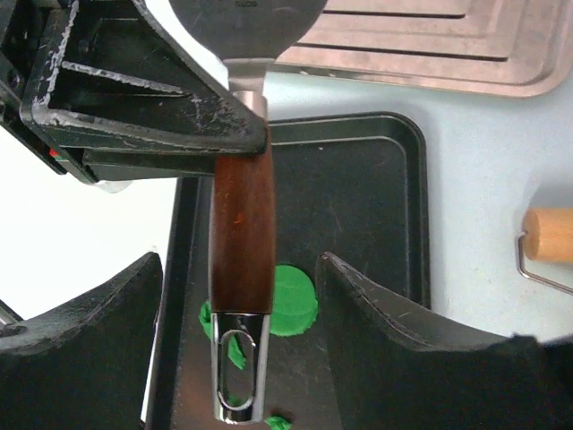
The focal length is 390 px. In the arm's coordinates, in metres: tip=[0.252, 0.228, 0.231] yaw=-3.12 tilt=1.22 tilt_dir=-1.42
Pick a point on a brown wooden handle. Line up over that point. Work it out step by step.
Brown wooden handle: at (569, 236)
Where the gripper would land: (237, 262)
Gap right in the image ~ 0.177 m
Gap up in the image ~ 0.036 m
Image right, in the arm's axes = (cos(yaw), sin(yaw)) = (cos(-3.12), sin(-3.12)) = (-1.000, -0.022)
Image up, in the arm's axes = (-sin(yaw), cos(yaw)) = (0.022, -1.000)
Move = gap right * image right + gap up * image up = 0.177 * (-1.000, -0.022) + 0.036 * (0.022, -1.000) = (-0.176, -0.040) m
Goal = tip + move = (0.252, 0.228) + (-0.176, -0.040) = (0.076, 0.188) m
Length of the move = sqrt((-0.176)**2 + (-0.040)**2) = 0.180 m
Lined up already (within 0.02 m)? 0.180 >= 0.02, so no
